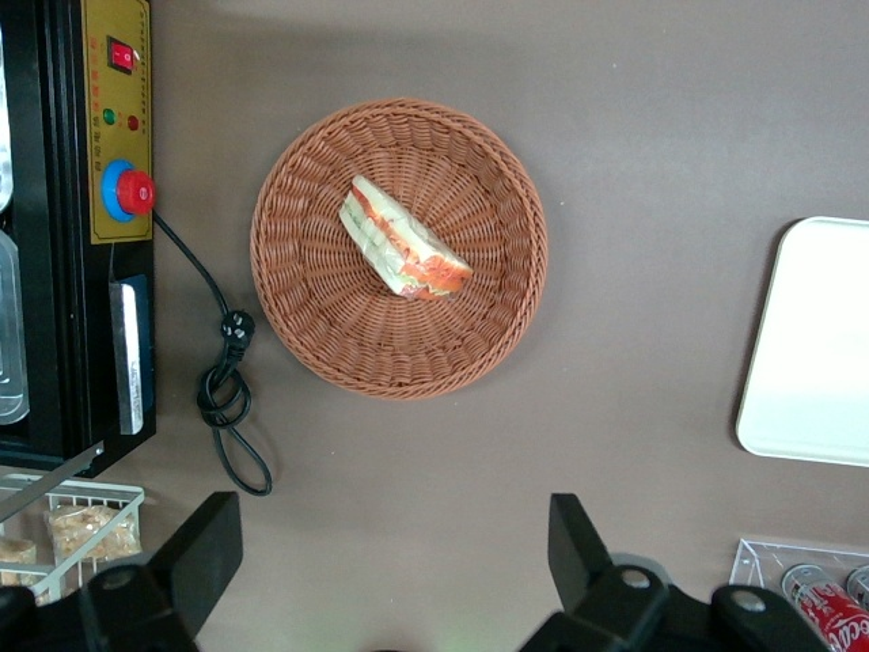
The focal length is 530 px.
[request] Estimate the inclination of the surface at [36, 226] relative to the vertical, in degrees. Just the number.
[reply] 88
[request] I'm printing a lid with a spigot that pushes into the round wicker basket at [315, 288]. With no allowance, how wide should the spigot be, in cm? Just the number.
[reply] 27
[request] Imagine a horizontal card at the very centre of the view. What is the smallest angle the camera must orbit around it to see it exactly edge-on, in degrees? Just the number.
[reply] 78
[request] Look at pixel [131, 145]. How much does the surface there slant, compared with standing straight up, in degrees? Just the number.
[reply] 1
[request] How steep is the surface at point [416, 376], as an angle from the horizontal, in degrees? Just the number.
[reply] 60
